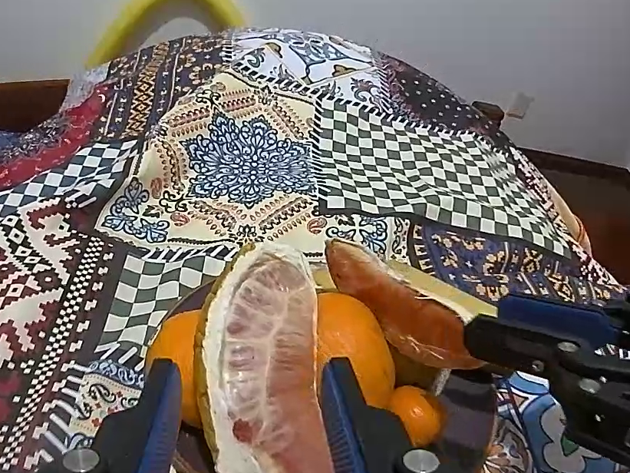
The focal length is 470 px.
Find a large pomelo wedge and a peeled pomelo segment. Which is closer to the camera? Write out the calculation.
Large pomelo wedge: at (260, 410), depth ~ 17.6 cm
Peeled pomelo segment: at (422, 313), depth ~ 20.2 cm
Comparison: 17.6 < 20.2
Closer: large pomelo wedge
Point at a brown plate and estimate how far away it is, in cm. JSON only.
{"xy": [469, 396], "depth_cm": 24.1}
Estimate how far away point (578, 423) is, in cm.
10.6
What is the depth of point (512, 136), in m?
1.658
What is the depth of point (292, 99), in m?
0.491
